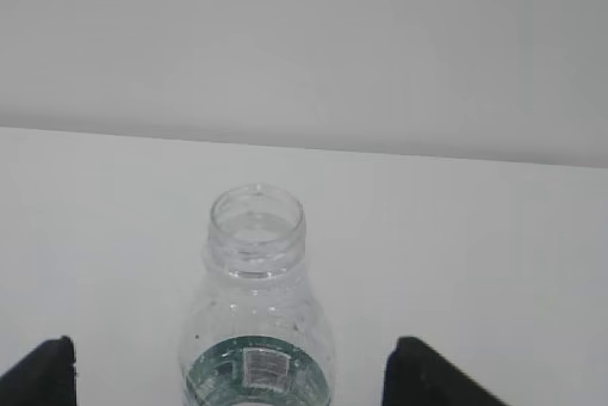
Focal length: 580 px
Depth-wise, along the approach, the bottle lies in front of the fingers by 6.5 cm.
Relative to my fingers, the bottle is on my right.
